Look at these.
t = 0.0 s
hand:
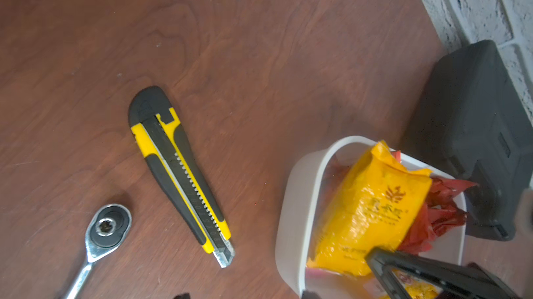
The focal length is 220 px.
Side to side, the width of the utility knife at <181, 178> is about 4 cm.
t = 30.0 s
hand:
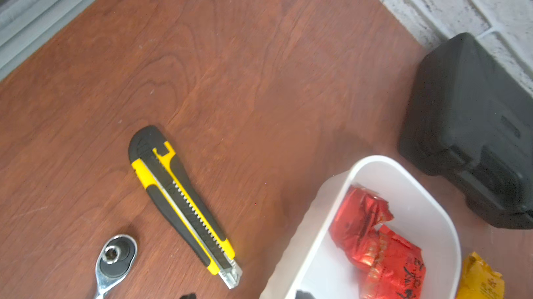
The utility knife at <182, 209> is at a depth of 21 cm.
